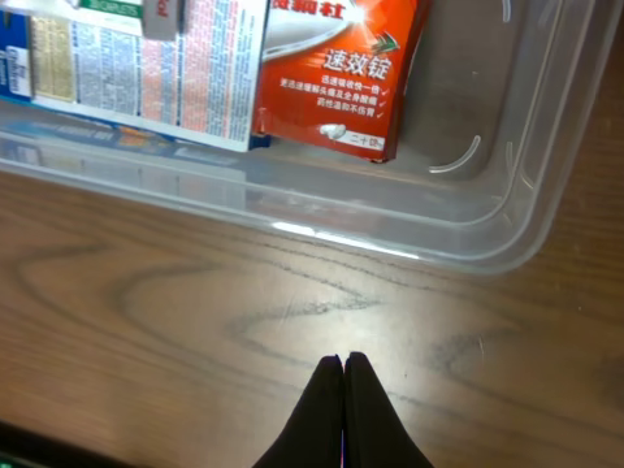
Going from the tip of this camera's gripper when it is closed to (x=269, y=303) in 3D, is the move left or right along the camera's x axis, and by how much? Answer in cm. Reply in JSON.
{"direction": "left", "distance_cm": 3.4}

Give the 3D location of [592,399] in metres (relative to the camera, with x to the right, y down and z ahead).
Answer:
(0.164, 0.097, 0.234)

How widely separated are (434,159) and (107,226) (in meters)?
0.227

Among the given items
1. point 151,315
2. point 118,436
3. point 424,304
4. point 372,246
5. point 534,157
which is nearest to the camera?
point 534,157

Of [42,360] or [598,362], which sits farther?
[42,360]

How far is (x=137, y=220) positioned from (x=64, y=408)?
19.8cm

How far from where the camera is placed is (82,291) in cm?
32.8

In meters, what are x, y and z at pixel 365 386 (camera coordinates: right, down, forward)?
(0.010, 0.028, 0.076)

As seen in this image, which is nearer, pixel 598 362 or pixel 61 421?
pixel 598 362

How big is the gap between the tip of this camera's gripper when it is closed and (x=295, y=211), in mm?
86

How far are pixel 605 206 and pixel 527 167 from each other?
0.112m

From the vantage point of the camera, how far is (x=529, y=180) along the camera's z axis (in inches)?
5.06

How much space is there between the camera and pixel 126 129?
0.252 m

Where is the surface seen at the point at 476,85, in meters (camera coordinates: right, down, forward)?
(0.084, -0.076, 0.208)

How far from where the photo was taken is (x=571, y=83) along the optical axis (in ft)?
0.384

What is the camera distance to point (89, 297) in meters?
0.327

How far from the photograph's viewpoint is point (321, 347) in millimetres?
278

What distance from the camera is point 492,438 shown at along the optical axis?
0.260 m

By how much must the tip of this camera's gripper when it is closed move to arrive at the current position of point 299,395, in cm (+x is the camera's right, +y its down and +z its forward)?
(-1.5, 7.8, 20.0)

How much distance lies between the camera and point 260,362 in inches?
11.65

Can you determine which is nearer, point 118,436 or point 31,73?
point 31,73

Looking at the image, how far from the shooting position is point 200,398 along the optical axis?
0.322m

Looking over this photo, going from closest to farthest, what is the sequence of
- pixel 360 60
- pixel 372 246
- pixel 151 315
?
pixel 372 246 < pixel 360 60 < pixel 151 315

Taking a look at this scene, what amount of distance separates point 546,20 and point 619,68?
0.136 feet

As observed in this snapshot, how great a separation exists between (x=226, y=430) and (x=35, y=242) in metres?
0.201

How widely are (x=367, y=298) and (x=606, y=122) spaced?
0.158 metres

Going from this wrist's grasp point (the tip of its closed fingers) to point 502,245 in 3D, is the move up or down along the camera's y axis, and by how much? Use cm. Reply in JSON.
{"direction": "up", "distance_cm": 3.1}
